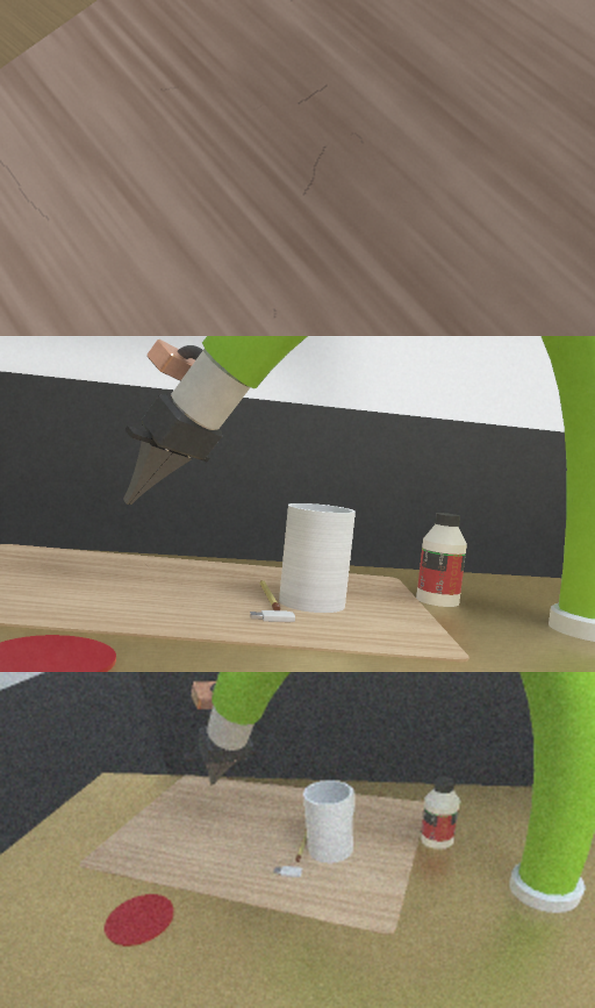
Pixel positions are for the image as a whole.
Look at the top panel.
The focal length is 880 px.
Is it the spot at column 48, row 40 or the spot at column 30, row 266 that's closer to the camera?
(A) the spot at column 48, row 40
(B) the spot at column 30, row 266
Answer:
B
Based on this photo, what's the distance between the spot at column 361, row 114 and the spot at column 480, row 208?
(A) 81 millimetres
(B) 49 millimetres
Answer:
B
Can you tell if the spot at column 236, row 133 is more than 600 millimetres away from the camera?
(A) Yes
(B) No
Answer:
B
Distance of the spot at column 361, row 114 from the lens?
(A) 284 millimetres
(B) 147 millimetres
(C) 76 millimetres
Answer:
A
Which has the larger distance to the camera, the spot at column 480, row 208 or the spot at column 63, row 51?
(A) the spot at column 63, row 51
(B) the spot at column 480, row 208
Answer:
A
